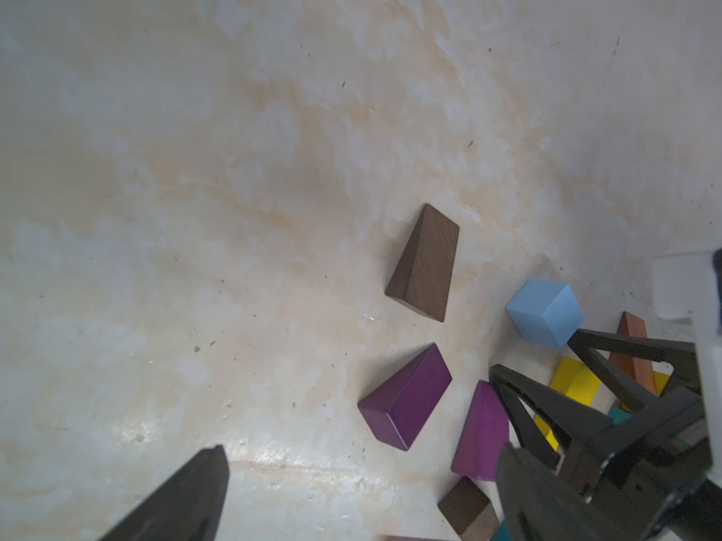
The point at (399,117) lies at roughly 18.3 cm from the camera.
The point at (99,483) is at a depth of 13.8 cm.
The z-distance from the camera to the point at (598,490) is 13.2 cm.
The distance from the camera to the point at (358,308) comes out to 18.0 cm.
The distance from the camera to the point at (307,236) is 16.7 cm.
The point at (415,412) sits 17.8 cm from the camera.
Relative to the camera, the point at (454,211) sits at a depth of 19.9 cm.
